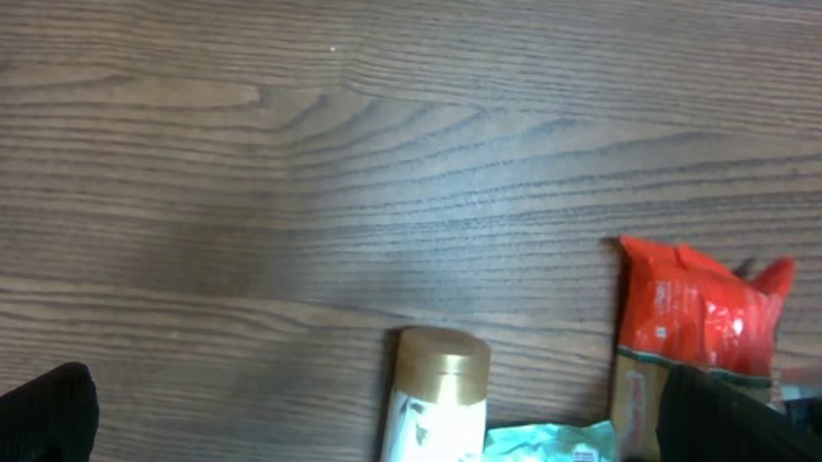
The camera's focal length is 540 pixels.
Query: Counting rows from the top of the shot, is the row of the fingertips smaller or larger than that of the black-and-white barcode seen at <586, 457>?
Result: smaller
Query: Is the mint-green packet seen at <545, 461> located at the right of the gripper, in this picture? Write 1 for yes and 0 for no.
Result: 1
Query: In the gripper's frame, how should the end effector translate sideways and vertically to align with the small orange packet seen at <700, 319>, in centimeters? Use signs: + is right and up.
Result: [17.7, -10.7]
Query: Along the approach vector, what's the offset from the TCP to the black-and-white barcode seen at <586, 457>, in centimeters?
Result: 12.5
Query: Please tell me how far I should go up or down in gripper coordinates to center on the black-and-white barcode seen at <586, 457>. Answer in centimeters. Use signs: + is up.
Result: -17.4
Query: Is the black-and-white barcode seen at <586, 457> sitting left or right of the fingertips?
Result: right
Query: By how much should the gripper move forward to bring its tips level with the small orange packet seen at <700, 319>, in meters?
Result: 0.158
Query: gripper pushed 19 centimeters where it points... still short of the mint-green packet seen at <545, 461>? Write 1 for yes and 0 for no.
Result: 0
